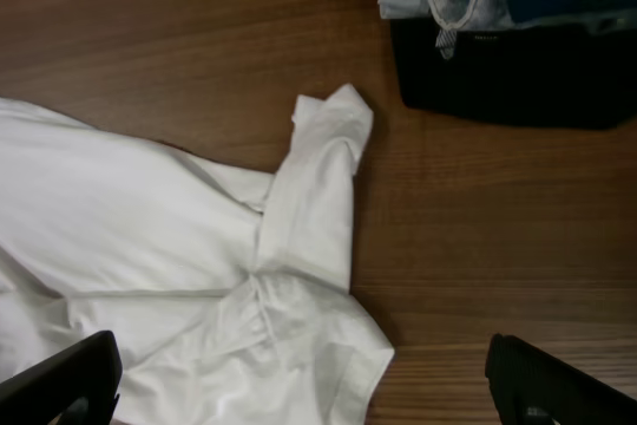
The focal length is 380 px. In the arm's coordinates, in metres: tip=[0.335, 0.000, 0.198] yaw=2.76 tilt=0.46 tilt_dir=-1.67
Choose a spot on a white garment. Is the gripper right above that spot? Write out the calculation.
White garment: pixel (158, 246)
Where the gripper would land: (348, 259)
Offset right in the picture ≈ -0.164 m
Offset up in the picture ≈ 0.005 m
Picture right, in the arm's axes = (cos(yaw), sin(yaw)) = (cos(2.76), sin(2.76)) = (-0.928, 0.372)
Picture up, in the arm's axes = (-sin(yaw), cos(yaw)) = (-0.372, -0.928)
Move = offset right × picture right + offset up × picture up = -0.164 × (-0.928, 0.372) + 0.005 × (-0.372, -0.928) = (0.150, -0.066) m
Target = tip + move = (0.335, 0.000) + (0.150, -0.066) = (0.485, -0.066) m
Length of the move = √(0.150² + (-0.066)²) = 0.164 m
Lined up (within 0.02 m)? 0.164 ≥ 0.02, so no
